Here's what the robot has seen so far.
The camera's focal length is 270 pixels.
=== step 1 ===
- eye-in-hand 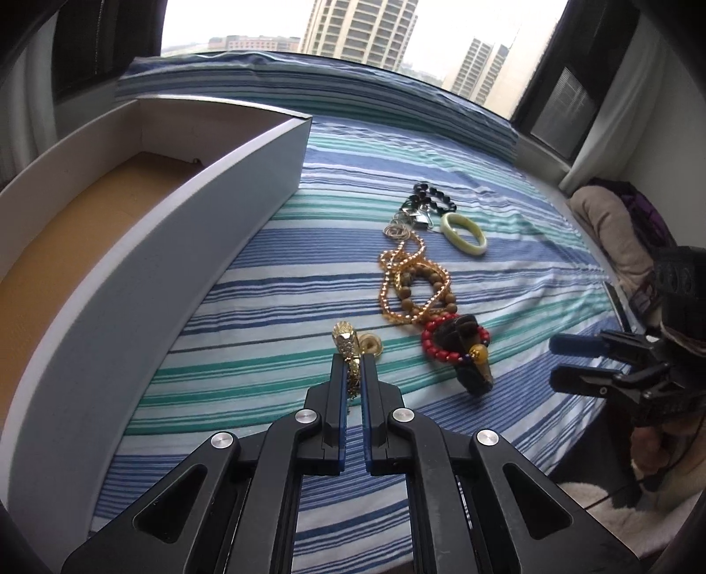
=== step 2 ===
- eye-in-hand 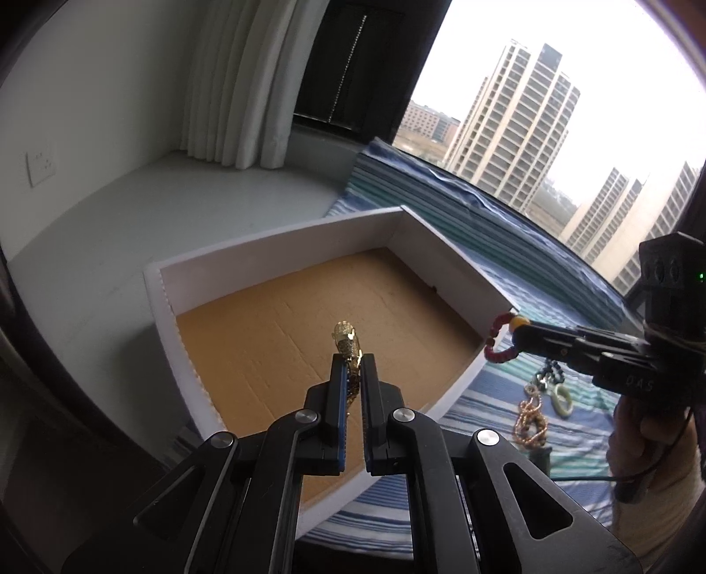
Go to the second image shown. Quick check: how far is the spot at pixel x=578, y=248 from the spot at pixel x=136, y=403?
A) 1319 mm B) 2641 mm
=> A)
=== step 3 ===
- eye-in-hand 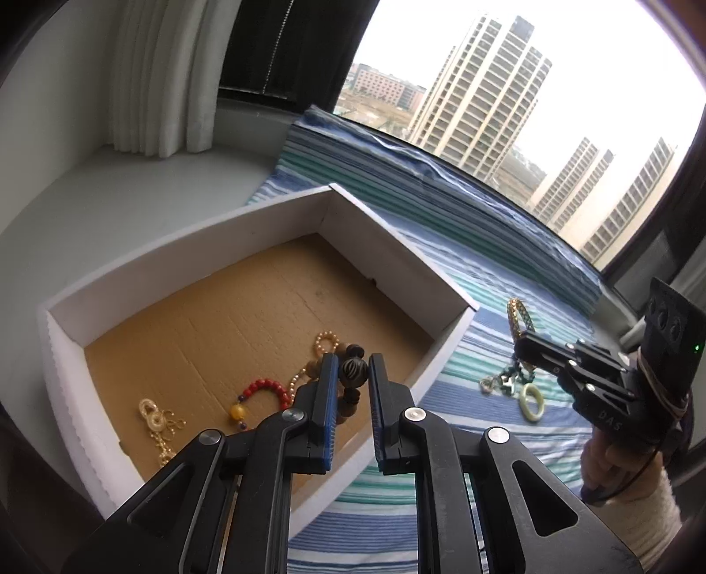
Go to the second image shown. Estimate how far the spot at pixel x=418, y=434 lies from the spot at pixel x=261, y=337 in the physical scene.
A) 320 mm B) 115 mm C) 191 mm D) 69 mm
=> A)
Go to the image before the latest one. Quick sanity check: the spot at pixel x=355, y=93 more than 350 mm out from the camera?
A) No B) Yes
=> B)
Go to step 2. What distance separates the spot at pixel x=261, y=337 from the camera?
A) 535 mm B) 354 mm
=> B)
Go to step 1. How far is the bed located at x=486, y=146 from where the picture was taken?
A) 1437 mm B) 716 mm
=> B)
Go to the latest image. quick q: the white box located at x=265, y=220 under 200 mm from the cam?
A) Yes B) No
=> B)
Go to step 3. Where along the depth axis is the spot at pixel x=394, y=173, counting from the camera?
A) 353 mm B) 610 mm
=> B)
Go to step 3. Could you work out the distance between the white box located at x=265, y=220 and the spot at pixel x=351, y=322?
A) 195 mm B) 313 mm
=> A)
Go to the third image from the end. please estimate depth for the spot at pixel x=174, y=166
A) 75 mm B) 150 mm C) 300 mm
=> C)
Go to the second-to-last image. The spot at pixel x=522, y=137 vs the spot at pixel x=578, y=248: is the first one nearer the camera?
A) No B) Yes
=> B)
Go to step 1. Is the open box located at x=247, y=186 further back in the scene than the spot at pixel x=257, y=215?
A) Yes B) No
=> B)
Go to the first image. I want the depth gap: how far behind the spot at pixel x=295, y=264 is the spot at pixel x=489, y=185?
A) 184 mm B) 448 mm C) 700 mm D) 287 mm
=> D)
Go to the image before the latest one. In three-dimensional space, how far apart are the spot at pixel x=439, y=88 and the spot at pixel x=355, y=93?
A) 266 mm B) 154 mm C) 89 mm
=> A)
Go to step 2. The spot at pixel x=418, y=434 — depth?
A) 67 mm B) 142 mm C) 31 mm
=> A)
